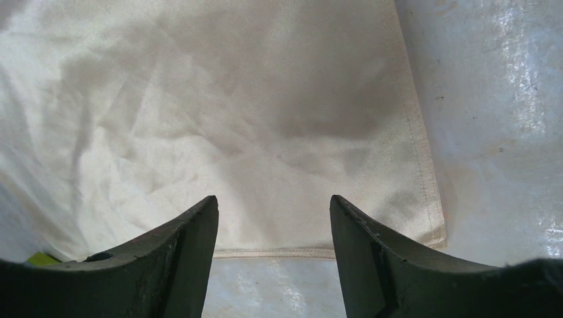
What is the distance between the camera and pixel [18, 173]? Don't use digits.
Thirty-five centimetres.
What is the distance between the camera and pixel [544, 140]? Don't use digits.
Twelve centimetres.
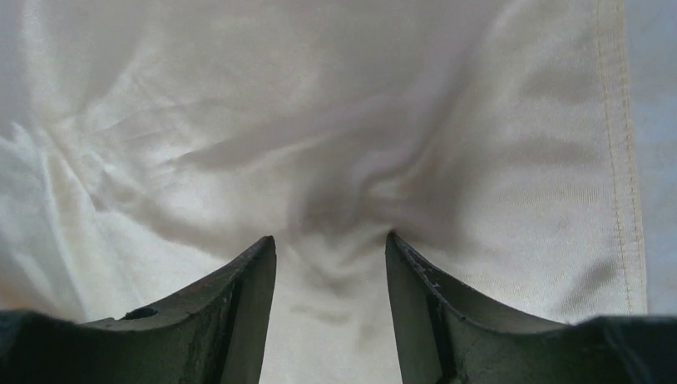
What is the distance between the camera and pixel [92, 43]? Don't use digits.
Sixteen centimetres.
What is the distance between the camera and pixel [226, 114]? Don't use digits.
Sixteen centimetres.
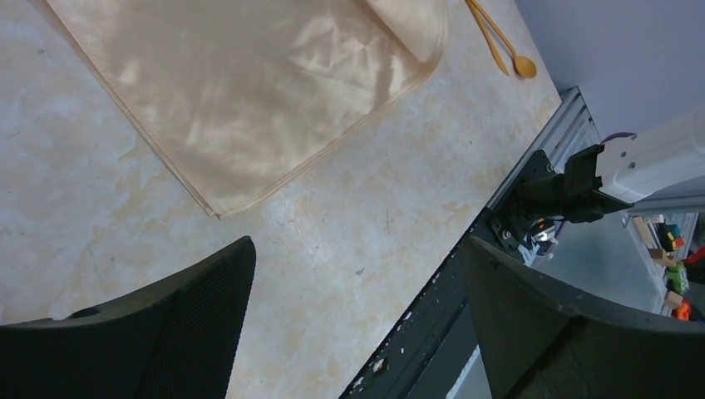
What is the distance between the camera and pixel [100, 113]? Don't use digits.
Twenty-eight centimetres.
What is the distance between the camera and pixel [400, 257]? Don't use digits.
Forty-three centimetres.
